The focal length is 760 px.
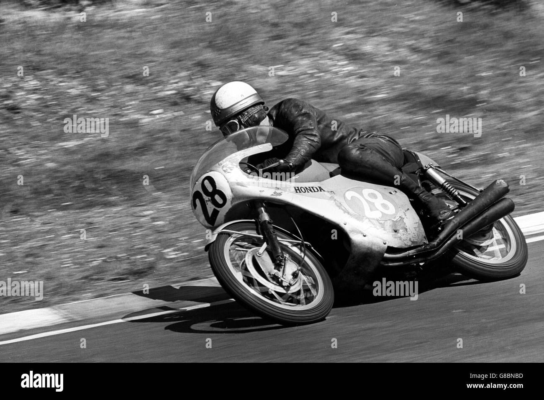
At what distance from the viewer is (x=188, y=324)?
18.0 feet

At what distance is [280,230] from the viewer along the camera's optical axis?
518cm

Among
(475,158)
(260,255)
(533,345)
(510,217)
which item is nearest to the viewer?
(533,345)

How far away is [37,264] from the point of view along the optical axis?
314 inches

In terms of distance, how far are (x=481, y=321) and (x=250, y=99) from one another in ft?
7.30

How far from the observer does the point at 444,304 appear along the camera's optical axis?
5.21 meters

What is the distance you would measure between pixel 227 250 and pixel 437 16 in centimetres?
1150

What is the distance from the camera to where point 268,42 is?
14094mm

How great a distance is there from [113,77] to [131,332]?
8278 millimetres

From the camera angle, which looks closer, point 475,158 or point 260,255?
point 260,255

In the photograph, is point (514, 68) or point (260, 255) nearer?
point (260, 255)

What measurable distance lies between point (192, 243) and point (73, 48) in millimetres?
6983

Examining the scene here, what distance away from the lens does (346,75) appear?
13.2m

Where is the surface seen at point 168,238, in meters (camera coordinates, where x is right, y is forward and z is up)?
(-1.14, 8.31, -0.42)

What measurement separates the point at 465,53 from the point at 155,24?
584 centimetres

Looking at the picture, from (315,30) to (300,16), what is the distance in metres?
0.63

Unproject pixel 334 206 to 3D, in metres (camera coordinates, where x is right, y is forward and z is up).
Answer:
(0.43, 5.20, -0.04)

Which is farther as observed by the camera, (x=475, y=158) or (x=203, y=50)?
(x=203, y=50)

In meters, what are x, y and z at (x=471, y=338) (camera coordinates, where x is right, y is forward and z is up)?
(1.17, 4.46, -0.82)

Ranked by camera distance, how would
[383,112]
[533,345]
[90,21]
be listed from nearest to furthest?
[533,345] < [383,112] < [90,21]

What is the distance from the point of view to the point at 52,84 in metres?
12.6

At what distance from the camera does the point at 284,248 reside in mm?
5070

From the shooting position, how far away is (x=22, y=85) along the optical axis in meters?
12.6
